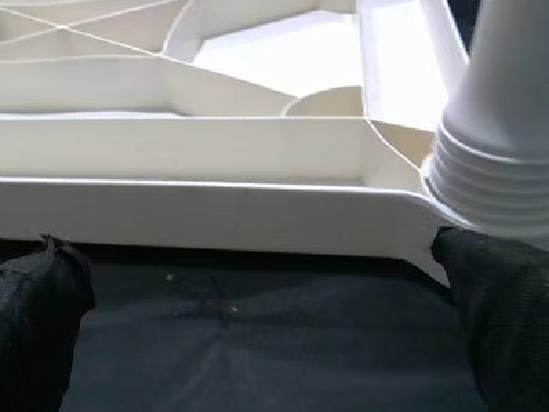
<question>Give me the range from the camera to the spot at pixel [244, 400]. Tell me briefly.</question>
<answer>The distance from the camera to the spot at pixel [244, 400] is 16.8 cm.</answer>
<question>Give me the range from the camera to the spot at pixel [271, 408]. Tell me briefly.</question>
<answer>The distance from the camera to the spot at pixel [271, 408] is 16.7 cm.</answer>
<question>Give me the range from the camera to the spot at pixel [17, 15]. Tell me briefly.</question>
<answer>The distance from the camera to the spot at pixel [17, 15] is 37.5 cm.</answer>
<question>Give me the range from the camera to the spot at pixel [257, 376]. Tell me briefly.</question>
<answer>The distance from the camera to the spot at pixel [257, 376] is 17.4 cm.</answer>
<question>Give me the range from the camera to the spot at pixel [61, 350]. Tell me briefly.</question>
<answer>The distance from the camera to the spot at pixel [61, 350] is 8.4 cm.</answer>
